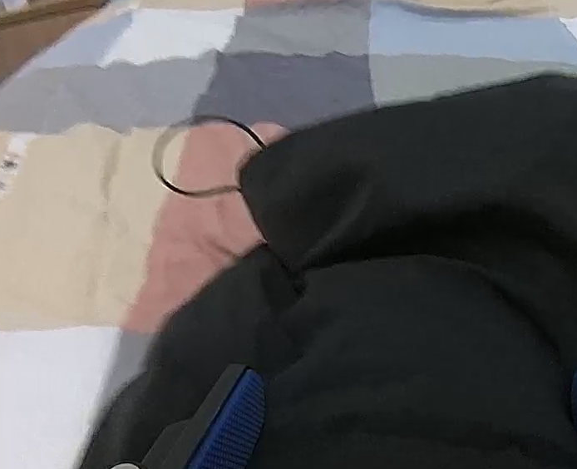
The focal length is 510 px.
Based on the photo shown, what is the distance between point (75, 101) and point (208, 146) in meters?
0.230

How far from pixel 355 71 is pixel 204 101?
159 millimetres

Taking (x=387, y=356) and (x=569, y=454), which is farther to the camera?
(x=387, y=356)

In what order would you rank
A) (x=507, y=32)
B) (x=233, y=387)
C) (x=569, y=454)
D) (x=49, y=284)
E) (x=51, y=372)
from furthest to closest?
(x=507, y=32) → (x=49, y=284) → (x=51, y=372) → (x=233, y=387) → (x=569, y=454)

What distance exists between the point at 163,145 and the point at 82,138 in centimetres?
10.4

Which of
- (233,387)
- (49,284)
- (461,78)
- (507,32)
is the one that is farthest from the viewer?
(507,32)

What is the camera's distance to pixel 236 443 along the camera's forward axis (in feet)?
0.327

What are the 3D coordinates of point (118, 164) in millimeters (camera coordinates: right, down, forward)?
(-155, -61, 441)

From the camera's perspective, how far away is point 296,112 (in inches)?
18.36

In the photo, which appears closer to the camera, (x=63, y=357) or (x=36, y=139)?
(x=63, y=357)

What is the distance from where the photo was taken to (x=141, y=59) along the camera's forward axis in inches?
24.06

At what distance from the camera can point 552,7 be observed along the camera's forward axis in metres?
0.608

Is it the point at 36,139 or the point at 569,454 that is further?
the point at 36,139

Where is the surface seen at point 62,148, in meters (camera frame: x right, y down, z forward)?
(-0.232, -0.083, 0.477)

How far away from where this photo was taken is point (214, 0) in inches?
27.64

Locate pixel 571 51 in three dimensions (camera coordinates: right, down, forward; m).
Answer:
(0.328, -0.225, 0.517)

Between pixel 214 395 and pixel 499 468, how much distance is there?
0.195 feet

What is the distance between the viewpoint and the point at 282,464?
0.333 ft

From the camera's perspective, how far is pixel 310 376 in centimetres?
11.9

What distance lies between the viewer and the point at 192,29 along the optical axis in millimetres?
652

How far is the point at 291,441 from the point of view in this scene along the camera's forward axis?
0.348ft

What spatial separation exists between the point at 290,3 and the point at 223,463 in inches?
26.57

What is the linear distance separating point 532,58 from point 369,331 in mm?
515
